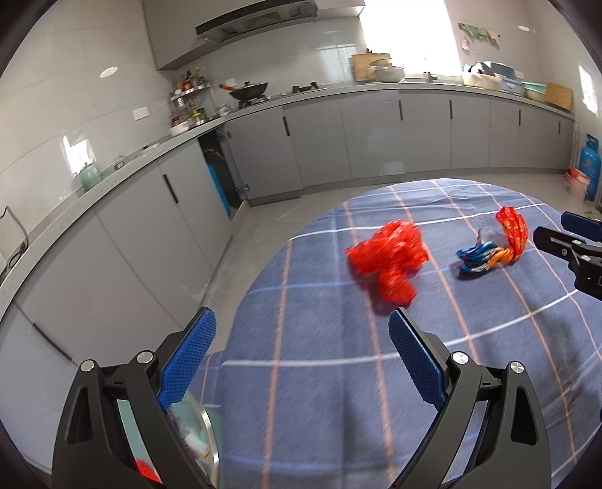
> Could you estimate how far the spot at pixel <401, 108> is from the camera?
It's about 130.0 centimeters away.
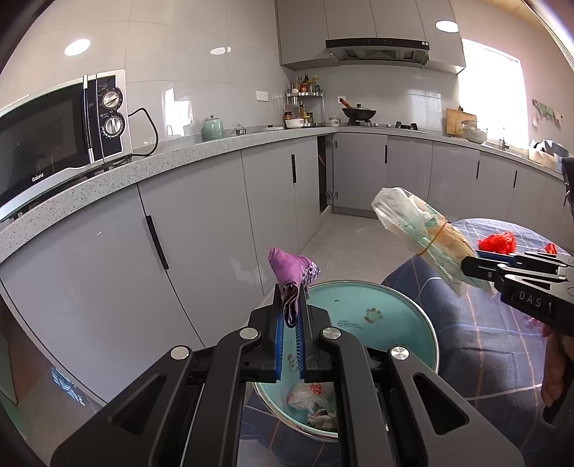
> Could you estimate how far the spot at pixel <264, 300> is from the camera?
It's about 105.9 centimeters away.
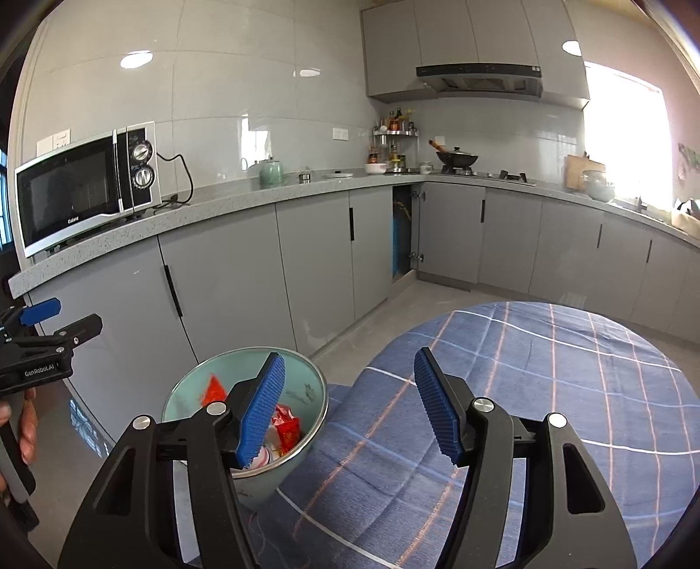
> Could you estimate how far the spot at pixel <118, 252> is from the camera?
It's about 45.9 centimeters away.
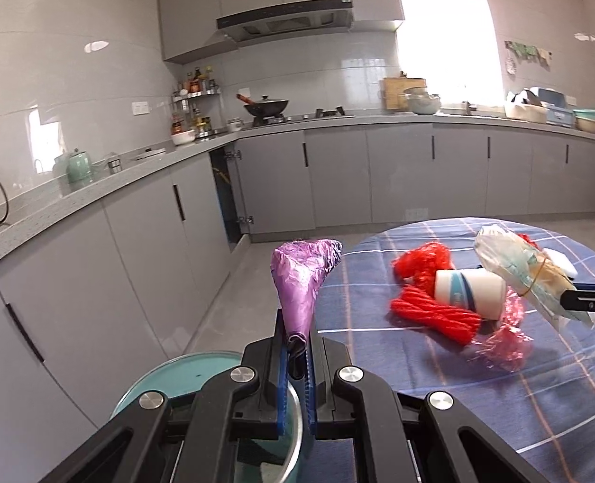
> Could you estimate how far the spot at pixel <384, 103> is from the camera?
It's about 210.4 centimeters away.
